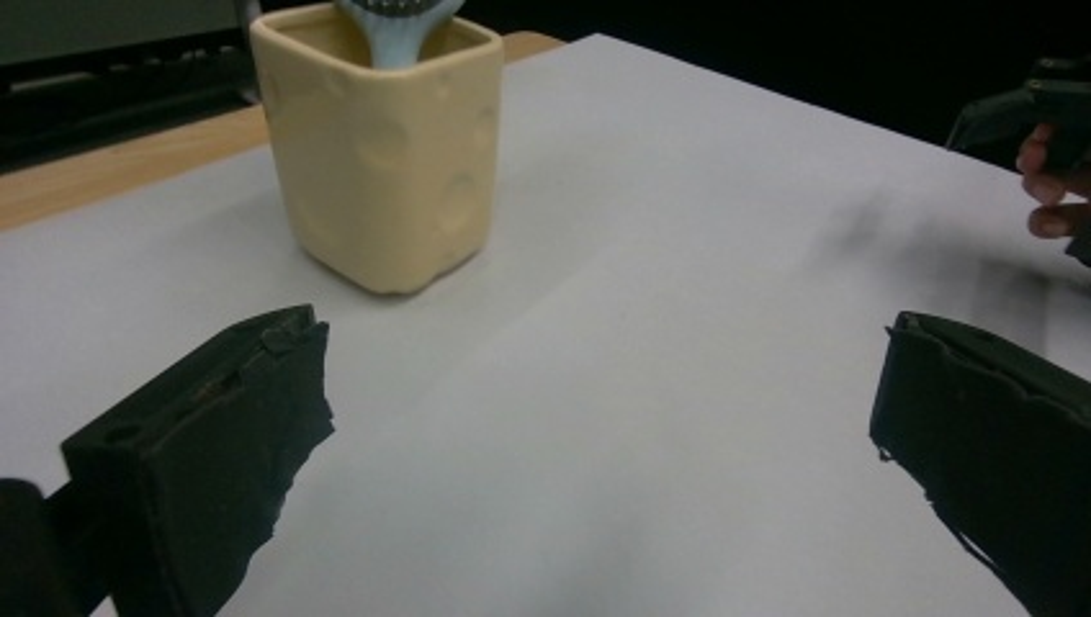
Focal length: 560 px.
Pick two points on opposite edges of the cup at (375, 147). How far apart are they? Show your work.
Physical span ≈ 9.9 cm
Endpoints: (271, 147), (497, 147)
Span in the image = 497 − 271 = 226 px
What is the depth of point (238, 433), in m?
0.067
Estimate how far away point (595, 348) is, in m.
0.267
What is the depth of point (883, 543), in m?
0.210
